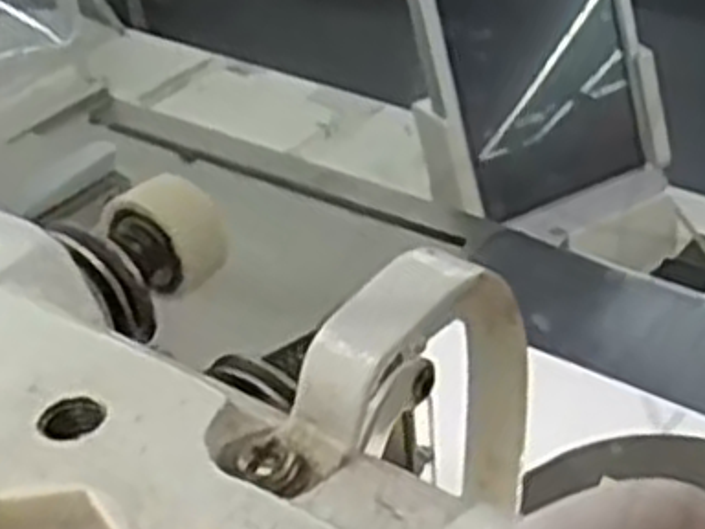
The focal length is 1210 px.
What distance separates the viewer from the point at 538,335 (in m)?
0.552

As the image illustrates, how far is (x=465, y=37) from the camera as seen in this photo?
69.7cm

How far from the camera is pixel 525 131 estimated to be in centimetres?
72.8

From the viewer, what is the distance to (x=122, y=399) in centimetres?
14.6

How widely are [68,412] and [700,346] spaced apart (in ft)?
1.448

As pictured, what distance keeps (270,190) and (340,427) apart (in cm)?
55.6

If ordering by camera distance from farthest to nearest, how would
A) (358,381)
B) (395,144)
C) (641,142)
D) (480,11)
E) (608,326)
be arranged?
(395,144)
(641,142)
(480,11)
(608,326)
(358,381)

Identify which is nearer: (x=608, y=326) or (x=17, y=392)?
(x=17, y=392)

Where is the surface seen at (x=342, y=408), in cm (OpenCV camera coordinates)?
(-0.1, 1.7, 14.4)

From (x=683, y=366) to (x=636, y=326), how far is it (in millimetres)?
34

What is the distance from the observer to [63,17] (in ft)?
3.314

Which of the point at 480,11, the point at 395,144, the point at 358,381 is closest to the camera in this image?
the point at 358,381

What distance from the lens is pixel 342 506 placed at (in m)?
0.135

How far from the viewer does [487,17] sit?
27.74 inches

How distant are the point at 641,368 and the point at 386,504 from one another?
417 mm

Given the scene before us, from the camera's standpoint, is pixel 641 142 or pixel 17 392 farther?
pixel 641 142

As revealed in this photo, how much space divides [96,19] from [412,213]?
0.459 meters

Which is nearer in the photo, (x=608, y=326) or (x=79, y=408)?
(x=79, y=408)

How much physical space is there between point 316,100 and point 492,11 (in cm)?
29.0

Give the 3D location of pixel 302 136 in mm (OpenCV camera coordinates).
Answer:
(-38, -101, 956)

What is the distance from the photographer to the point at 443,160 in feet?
2.347

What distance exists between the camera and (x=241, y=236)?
2.219 feet

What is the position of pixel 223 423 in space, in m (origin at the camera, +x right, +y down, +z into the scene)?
(-0.014, 0.018, 0.143)
